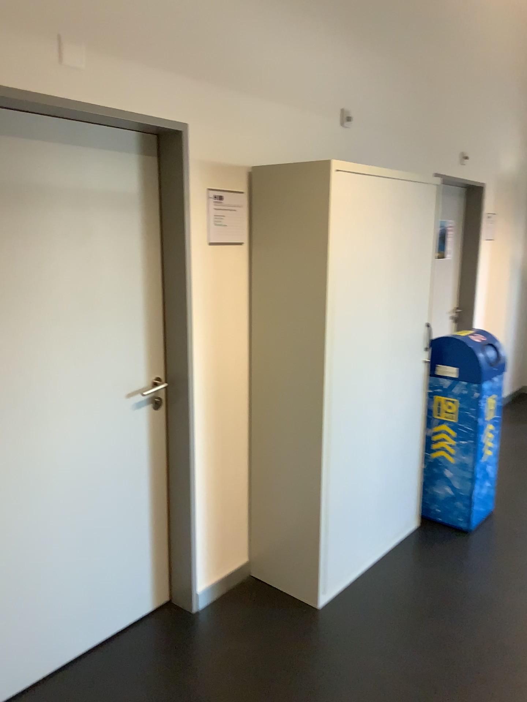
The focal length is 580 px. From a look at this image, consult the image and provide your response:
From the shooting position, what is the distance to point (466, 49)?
13.4 ft

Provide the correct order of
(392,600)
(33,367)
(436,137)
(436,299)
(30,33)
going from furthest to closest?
(436,299) → (436,137) → (392,600) → (33,367) → (30,33)

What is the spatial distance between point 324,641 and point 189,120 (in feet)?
6.90

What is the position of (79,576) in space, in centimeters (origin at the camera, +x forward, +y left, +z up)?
(222, 70, -89)

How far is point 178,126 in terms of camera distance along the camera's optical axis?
215 centimetres

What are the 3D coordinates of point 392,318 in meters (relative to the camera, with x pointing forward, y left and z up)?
(2.79, -0.62, 0.12)

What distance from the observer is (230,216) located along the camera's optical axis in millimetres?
2465

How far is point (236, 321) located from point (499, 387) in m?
1.69

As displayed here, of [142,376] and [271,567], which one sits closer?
[142,376]

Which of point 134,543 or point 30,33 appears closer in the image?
point 30,33

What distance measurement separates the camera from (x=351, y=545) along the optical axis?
270 centimetres

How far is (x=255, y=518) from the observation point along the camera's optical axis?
9.02 feet

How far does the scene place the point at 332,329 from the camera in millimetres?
2346

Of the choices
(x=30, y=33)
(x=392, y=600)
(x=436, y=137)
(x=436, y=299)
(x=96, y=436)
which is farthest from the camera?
(x=436, y=299)

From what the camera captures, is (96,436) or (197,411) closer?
(96,436)

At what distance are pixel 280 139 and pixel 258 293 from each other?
2.32 feet

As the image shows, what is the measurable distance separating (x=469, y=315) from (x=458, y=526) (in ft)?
6.91

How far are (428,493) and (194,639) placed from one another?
152cm

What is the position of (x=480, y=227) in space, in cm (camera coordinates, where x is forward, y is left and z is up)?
(473, -176, 94)

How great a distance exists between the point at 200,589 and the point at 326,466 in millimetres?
788

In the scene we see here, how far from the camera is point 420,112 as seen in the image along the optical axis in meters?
3.63

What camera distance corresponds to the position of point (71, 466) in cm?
213

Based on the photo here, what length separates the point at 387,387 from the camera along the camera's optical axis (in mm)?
2832
